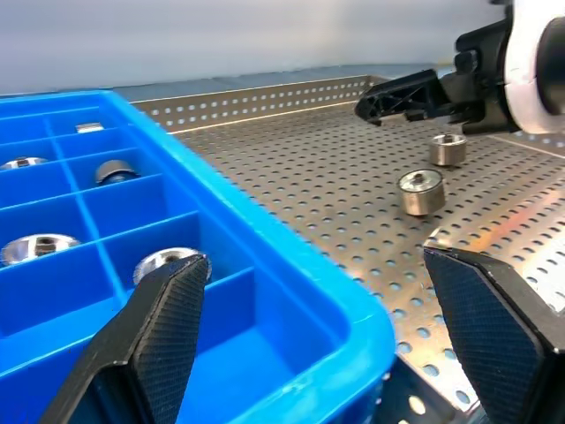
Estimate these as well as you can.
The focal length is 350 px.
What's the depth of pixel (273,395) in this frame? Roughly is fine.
It's 9 centimeters away.

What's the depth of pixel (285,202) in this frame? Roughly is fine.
It's 33 centimeters away.

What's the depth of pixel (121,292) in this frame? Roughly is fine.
It's 14 centimeters away.

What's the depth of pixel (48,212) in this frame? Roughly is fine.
It's 18 centimeters away.

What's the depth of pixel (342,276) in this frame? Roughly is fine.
It's 12 centimeters away.

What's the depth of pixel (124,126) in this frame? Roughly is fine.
It's 25 centimeters away.

